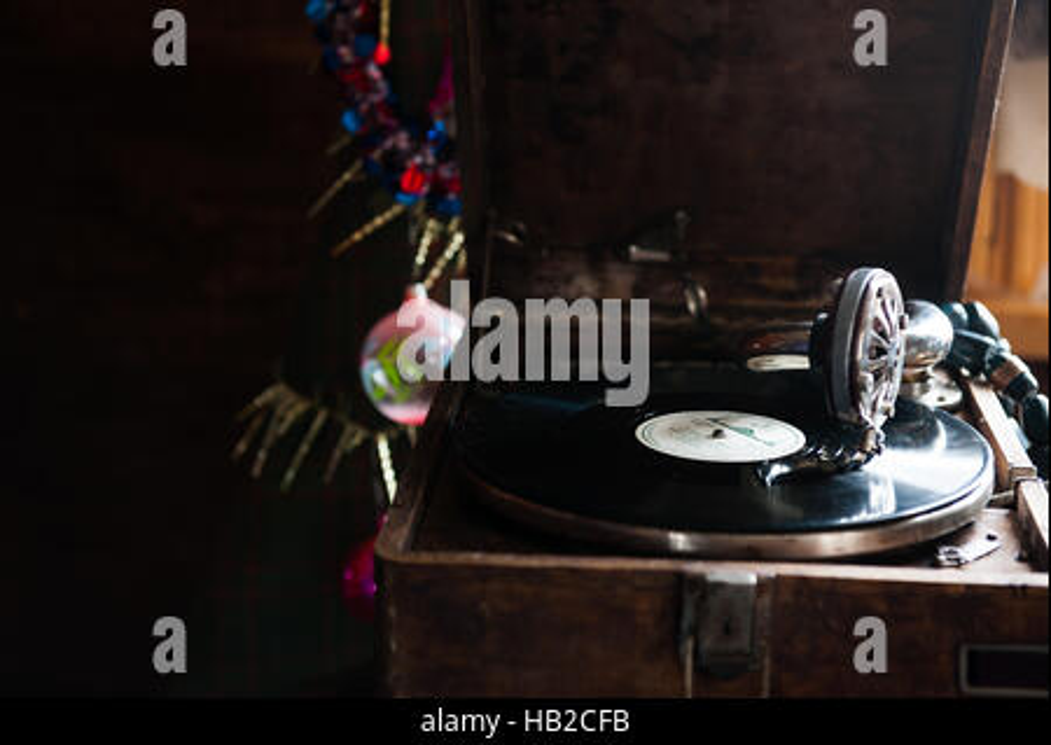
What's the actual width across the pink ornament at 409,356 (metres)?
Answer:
0.052
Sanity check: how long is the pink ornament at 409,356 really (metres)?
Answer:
0.081
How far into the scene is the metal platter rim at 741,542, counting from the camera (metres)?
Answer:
0.731
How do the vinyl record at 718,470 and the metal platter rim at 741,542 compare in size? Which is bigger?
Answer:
vinyl record
